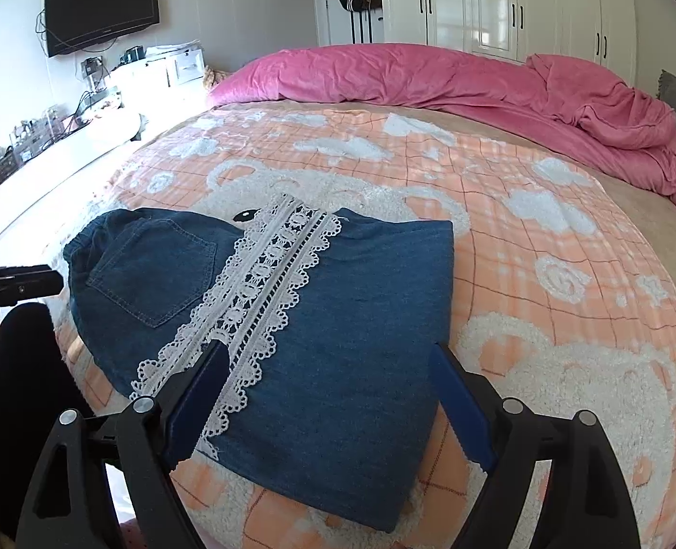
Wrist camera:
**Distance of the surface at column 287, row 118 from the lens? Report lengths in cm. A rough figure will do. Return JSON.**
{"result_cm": 61}

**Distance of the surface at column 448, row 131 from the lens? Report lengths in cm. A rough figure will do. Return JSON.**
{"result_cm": 46}

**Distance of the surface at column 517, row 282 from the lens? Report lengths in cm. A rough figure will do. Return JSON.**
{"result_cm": 22}

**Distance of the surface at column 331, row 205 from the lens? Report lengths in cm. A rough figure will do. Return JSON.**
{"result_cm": 33}

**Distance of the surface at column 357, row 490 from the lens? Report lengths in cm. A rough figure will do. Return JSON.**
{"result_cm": 11}

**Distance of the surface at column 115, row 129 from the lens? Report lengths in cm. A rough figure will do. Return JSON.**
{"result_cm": 101}

